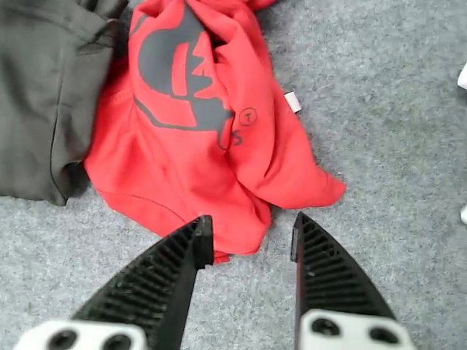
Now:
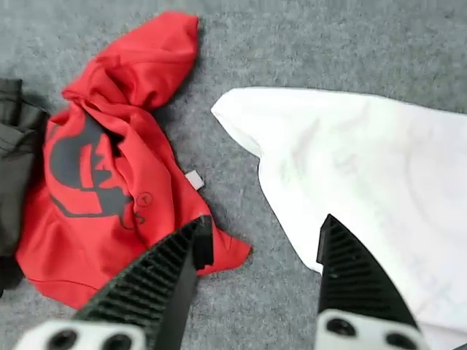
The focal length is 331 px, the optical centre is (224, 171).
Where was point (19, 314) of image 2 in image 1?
[80, 224]
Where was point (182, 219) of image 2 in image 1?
[279, 146]
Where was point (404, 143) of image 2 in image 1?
out of view
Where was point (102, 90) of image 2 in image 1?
out of view
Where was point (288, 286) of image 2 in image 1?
[378, 232]
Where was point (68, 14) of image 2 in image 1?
out of view
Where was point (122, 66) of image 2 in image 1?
out of view
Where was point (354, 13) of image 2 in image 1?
out of view
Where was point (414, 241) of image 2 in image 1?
out of view
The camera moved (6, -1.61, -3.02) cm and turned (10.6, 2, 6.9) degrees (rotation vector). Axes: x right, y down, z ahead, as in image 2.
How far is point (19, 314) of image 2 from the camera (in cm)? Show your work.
Same point in image 1: (80, 224)
Lens distortion: small
Corrected for the turn = (80, 224) rotated by (-10.6, -2, -6.9) degrees = (70, 310)
Parallax in x = 70 - 19 = 51 px
Pixels from centre = 70 - 224 = -154 px
Depth = (focal length * move right - pixels from centre * move ahead) / parallax = (331 * 6 - (-154) * (-3.02)) / 51 = (1986 - 465.08) / 51 = 1520.92 / 51 = 29.8 cm
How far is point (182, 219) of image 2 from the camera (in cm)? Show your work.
Same point in image 1: (279, 146)
Lens distortion: small
Corrected for the turn = (279, 146) rotated by (-10.6, -2, -6.9) degrees = (268, 202)
Parallax in x = 268 - 182 = 86 px
Pixels from centre = 268 - 224 = 44 px
Depth = (focal length * move right - pixels from centre * move ahead) / parallax = (331 * 6 - 44 * (-3.02)) / 86 = (1986 - (-132.88)) / 86 = 2118.88 / 86 = 24.6 cm
